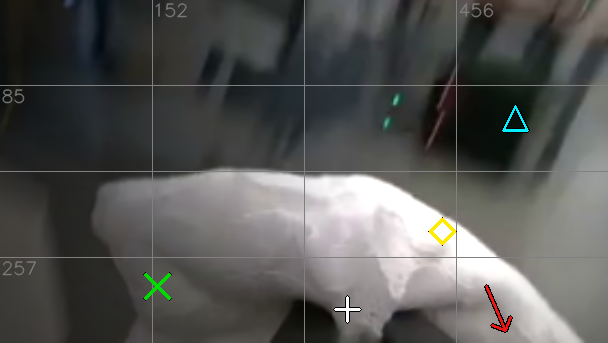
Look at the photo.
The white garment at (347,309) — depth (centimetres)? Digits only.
9.1

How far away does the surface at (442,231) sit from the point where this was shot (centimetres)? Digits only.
10.4

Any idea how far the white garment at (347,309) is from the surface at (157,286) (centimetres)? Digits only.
4.1

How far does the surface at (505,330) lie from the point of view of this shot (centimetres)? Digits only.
9.5

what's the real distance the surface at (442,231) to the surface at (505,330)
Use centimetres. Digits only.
2.1

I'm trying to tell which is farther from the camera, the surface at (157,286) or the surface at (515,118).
surface at (515,118)

